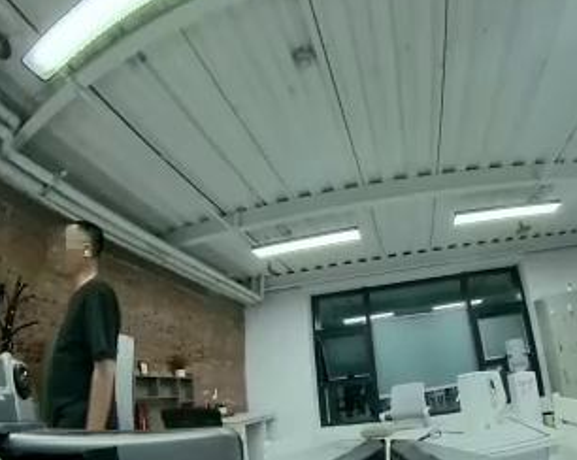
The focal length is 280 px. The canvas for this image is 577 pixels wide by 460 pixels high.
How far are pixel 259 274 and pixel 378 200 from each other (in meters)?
2.753

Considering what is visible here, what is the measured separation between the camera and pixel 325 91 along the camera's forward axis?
1.956 metres

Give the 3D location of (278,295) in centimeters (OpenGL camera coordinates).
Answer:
(-19.8, -106.6, -479.3)

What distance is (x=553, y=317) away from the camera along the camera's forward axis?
244.4 cm

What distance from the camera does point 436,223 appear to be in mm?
3303

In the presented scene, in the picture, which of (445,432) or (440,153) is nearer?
(445,432)

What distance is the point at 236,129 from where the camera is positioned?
2.306 meters

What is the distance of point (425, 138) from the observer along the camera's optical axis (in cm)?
218.8

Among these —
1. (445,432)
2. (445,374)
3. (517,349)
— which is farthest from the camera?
(445,374)

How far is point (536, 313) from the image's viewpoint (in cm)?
281.4

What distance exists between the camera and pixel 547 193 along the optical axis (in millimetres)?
2462

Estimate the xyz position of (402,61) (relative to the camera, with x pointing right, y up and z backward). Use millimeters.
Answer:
(637, 1106, -1665)

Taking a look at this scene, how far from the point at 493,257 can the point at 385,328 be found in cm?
206.6

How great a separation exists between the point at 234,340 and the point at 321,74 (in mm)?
3852

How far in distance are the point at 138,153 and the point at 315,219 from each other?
6.127 ft

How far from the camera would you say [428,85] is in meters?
1.773

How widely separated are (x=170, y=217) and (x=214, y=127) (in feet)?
4.742

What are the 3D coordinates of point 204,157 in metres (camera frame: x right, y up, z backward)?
(-0.716, 0.617, -2.570)

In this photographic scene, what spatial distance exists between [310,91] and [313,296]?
11.536 feet

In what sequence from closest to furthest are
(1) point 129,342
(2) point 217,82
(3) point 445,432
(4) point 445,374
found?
(3) point 445,432 → (2) point 217,82 → (1) point 129,342 → (4) point 445,374

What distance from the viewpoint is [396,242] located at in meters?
3.803

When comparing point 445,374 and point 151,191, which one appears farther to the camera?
point 445,374

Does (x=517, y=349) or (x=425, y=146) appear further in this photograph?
(x=517, y=349)
